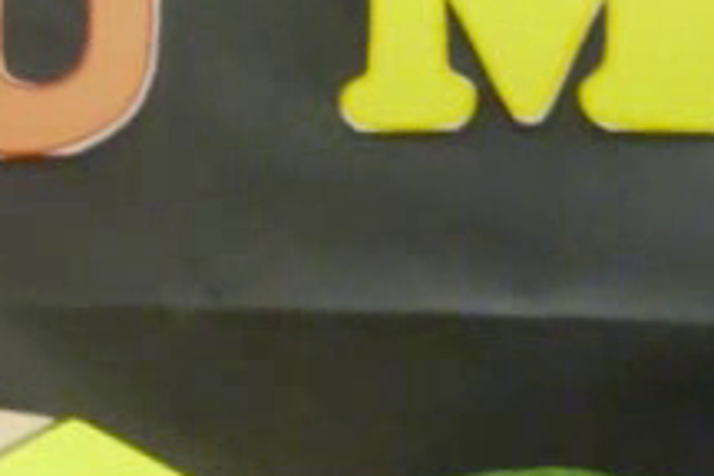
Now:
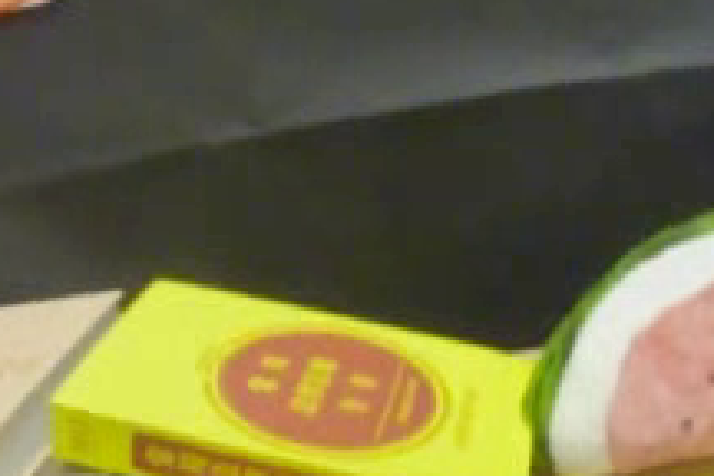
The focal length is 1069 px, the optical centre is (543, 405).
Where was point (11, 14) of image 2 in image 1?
[42, 158]
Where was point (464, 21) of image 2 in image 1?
[402, 239]
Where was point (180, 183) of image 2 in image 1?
[145, 335]
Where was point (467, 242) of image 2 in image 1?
[364, 442]
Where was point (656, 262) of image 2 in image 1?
out of view
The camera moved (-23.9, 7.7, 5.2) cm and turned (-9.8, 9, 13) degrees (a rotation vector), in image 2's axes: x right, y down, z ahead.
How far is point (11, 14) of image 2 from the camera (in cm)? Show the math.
In image 1: (42, 158)
Lens distortion: too large to triangulate
Depth ≈ 70.3 cm
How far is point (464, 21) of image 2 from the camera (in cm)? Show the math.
In image 1: (402, 239)
Lens distortion: too large to triangulate
Depth ≈ 75.8 cm
